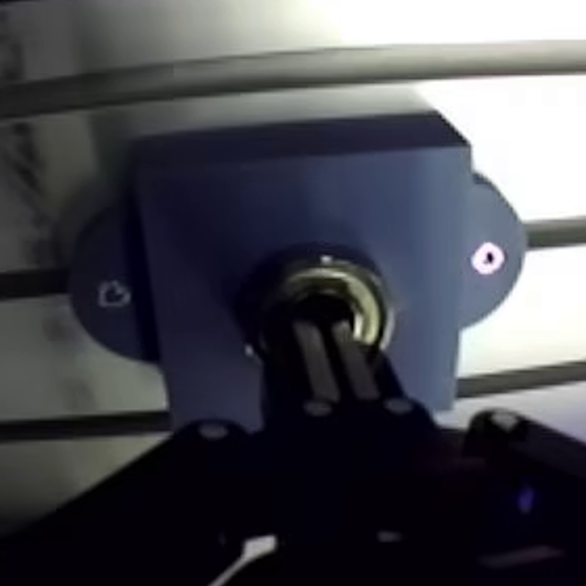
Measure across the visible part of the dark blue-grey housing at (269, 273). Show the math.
True span ≈ 11.8 cm
Endpoints: (69, 289), (524, 253)
Span in pixels = √((524 − 69)² + (289 − 253)²) = 456 px
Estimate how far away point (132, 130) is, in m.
0.191
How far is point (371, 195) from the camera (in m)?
0.173
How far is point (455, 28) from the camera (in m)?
0.178
